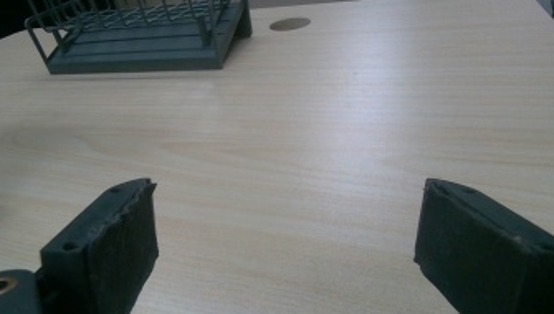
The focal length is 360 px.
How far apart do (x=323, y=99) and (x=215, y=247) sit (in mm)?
150

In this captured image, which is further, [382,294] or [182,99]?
[182,99]

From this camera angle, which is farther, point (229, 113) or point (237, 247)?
point (229, 113)

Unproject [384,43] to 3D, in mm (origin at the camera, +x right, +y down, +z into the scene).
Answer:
(99, -105, 346)

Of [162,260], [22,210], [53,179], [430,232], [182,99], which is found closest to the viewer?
[430,232]

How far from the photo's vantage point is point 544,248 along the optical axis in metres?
0.066

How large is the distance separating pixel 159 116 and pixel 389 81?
0.183 metres

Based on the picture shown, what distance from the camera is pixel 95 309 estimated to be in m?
0.059

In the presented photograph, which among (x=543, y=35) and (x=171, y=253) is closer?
(x=171, y=253)

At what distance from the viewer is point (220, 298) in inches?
5.91

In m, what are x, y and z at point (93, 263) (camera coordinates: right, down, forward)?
(-0.031, 0.018, 0.059)

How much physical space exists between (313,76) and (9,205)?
0.243m

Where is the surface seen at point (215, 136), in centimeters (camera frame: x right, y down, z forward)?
(-4.4, -1.5, 25.5)

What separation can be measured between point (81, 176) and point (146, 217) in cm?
18.3

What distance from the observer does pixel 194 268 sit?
0.539ft

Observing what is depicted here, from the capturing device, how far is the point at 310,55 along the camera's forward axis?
1.138 feet

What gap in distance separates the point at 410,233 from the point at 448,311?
3.9 cm

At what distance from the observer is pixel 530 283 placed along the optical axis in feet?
0.218

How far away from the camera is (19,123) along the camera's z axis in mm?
312

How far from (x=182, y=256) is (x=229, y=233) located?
2.5cm

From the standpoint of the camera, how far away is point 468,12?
14.93 inches

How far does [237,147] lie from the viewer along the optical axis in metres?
0.239

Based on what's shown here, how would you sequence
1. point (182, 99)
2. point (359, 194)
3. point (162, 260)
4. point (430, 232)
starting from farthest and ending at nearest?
point (182, 99)
point (359, 194)
point (162, 260)
point (430, 232)
